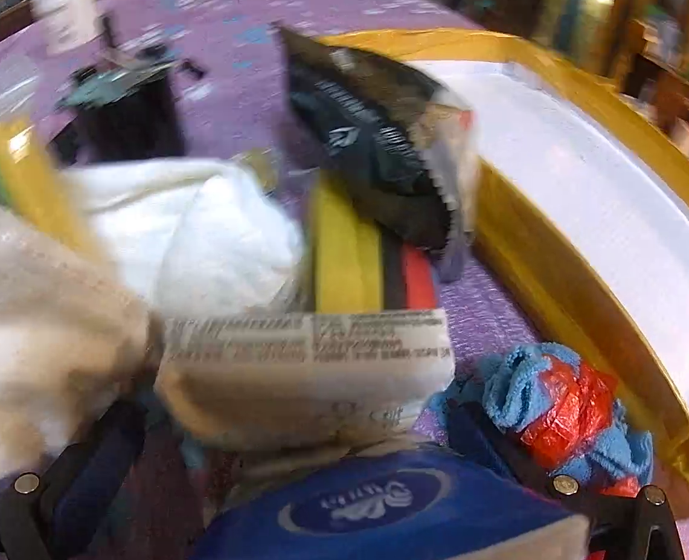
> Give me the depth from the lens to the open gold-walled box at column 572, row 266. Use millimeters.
111 millimetres
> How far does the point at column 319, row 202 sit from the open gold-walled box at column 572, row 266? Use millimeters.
97 millimetres
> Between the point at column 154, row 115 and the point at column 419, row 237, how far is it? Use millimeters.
123 millimetres
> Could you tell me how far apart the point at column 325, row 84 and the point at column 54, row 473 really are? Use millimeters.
161 millimetres
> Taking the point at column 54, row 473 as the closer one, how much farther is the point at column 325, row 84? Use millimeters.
85 millimetres
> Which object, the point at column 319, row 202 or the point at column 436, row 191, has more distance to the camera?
The point at column 319, row 202
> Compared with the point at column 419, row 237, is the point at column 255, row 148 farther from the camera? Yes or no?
Yes
